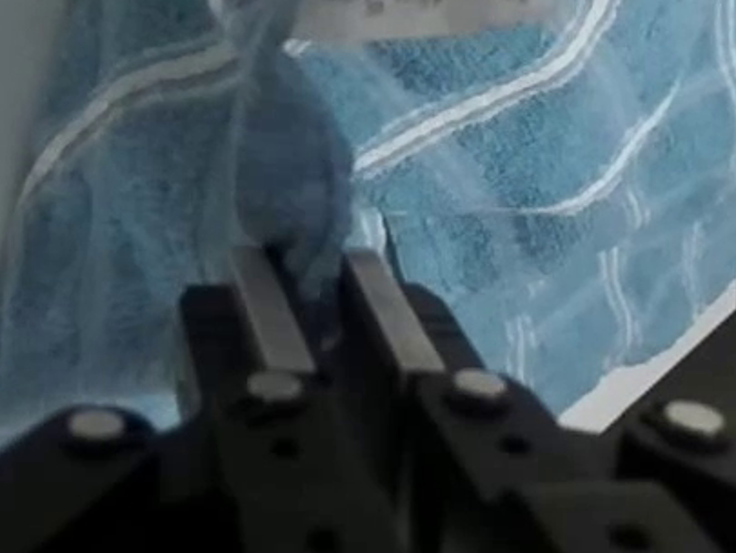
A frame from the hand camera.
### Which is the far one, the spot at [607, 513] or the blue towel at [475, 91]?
the blue towel at [475, 91]

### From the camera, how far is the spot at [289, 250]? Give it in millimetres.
roughly 169 mm

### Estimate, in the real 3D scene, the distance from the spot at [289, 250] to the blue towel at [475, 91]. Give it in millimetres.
roughly 200 mm

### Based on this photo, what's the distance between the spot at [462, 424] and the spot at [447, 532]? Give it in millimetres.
roughly 10 mm

